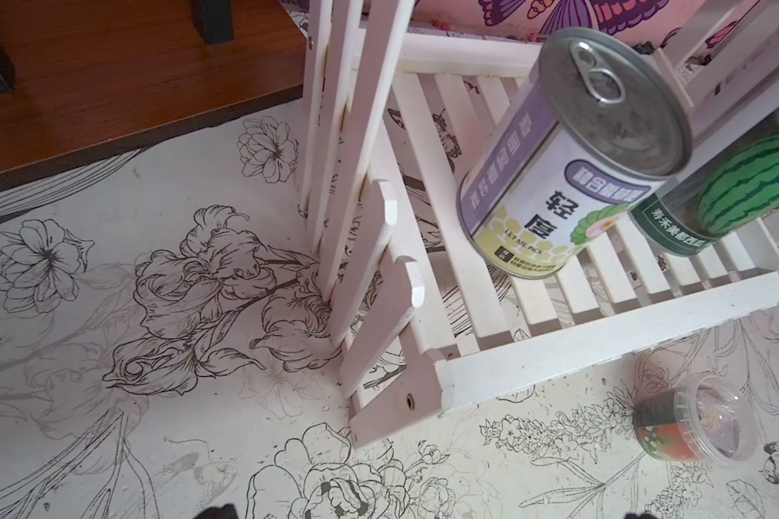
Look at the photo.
Input: I want to know how far the can @ (592, 137) is from the camera. Report lengths in metres.
Output: 0.152
Input: The can @ (592, 137) width in metres?
Output: 0.065
